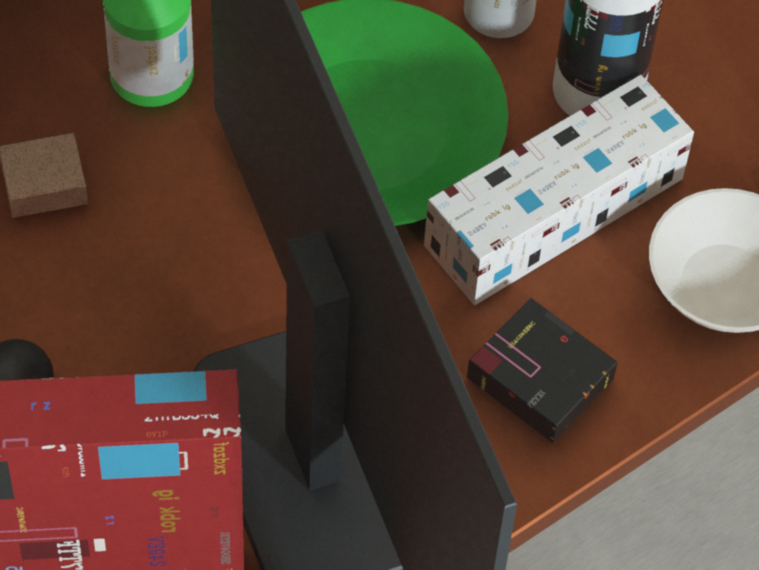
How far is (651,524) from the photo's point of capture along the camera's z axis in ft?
9.894

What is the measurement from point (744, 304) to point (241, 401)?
406mm

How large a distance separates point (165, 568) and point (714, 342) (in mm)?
486

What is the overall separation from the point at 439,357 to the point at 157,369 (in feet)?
1.706

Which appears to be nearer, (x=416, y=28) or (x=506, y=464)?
(x=506, y=464)

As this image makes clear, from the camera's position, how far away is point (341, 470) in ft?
6.444

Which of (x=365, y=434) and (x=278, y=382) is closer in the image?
(x=365, y=434)

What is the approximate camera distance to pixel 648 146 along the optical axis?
2.074 m

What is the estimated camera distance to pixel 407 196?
2.114 metres

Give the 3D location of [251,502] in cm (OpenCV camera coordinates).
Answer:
(-9.5, 16.2, 196.7)

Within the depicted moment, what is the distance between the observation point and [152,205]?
2.111m

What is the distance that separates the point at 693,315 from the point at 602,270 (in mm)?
98

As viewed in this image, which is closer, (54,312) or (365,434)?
(365,434)

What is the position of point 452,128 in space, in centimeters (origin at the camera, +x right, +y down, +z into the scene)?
(6.0, -12.8, 215.4)

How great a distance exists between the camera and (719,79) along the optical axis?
219.6 cm

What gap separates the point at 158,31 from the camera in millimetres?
2076

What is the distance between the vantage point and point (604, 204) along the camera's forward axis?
2082 mm

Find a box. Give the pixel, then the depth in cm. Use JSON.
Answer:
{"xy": [43, 175], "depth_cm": 209.1}
